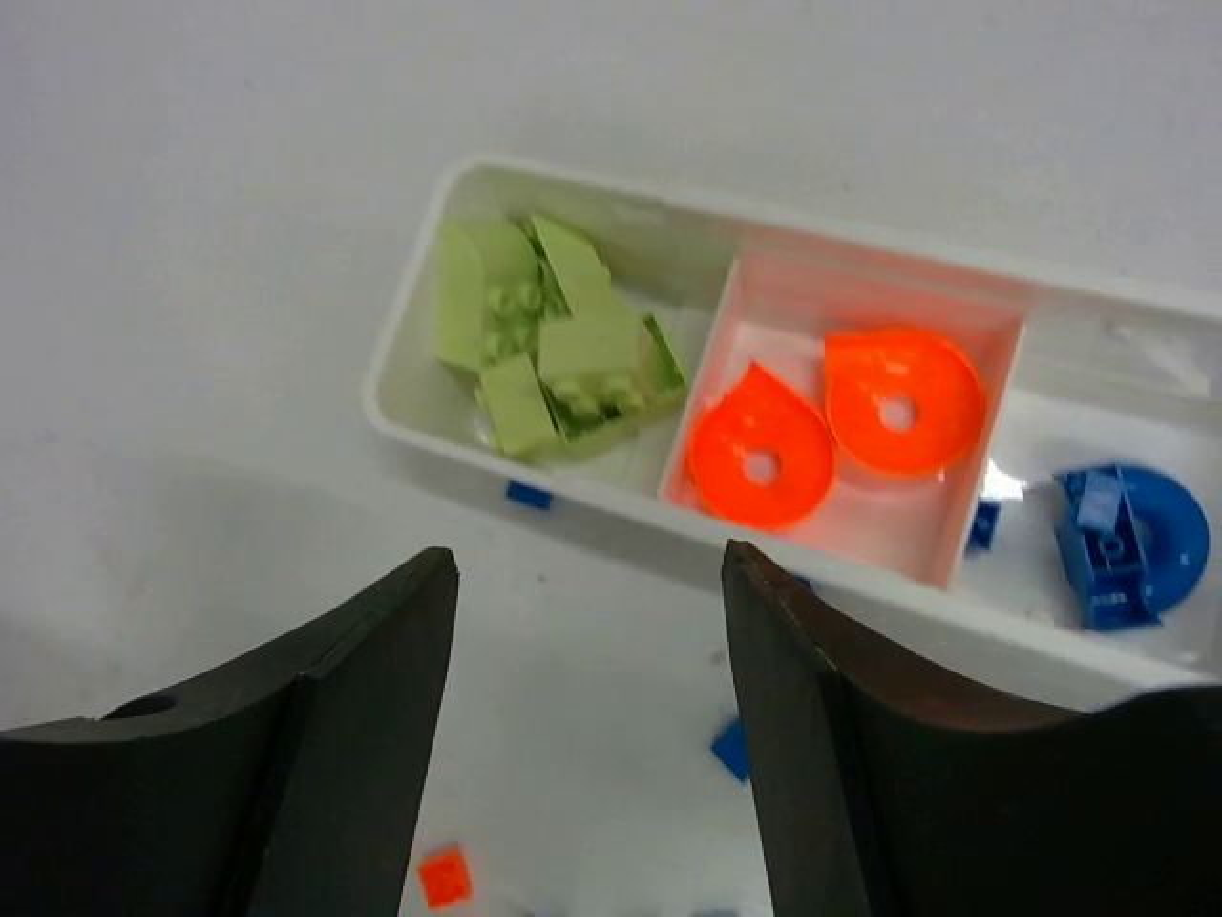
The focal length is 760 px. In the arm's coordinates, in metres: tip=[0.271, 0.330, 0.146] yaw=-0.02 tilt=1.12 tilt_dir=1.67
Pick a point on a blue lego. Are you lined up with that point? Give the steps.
Blue lego: at (722, 753)
Spot straight below the gripper: (689, 597)
Error right in the picture ~ 0.010 m
Error up in the picture ~ -0.052 m
Picture right, in the arm's axes = (cos(yaw), sin(yaw)) = (cos(-0.02), sin(-0.02)) = (1.000, -0.020)
Picture up, in the arm's axes = (-sin(yaw), cos(yaw)) = (0.020, 1.000)
Move = error right * picture right + error up * picture up = 0.010 * (1.000, -0.020) + (-0.052) * (0.020, 1.000) = (0.009, -0.052) m
Target = tip + move = (0.271, 0.330) + (0.009, -0.052) = (0.280, 0.278) m
Length of the move = sqrt(0.009**2 + (-0.052)**2) = 0.053 m
Lined up (within 0.02 m)? 0.053 >= 0.02, so no
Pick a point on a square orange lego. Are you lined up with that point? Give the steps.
Square orange lego: at (443, 870)
Spot straight below the gripper: (689, 597)
Error right in the picture ~ -0.092 m
Error up in the picture ~ -0.094 m
Picture right, in the arm's axes = (cos(yaw), sin(yaw)) = (cos(-0.02), sin(-0.02)) = (1.000, -0.020)
Picture up, in the arm's axes = (-sin(yaw), cos(yaw)) = (0.020, 1.000)
Move = error right * picture right + error up * picture up = -0.092 * (1.000, -0.020) + (-0.094) * (0.020, 1.000) = (-0.094, -0.092) m
Target = tip + move = (0.271, 0.330) + (-0.094, -0.092) = (0.177, 0.238) m
Length of the move = sqrt((-0.094)**2 + (-0.092)**2) = 0.132 m
Lined up (within 0.02 m)? 0.132 >= 0.02, so no
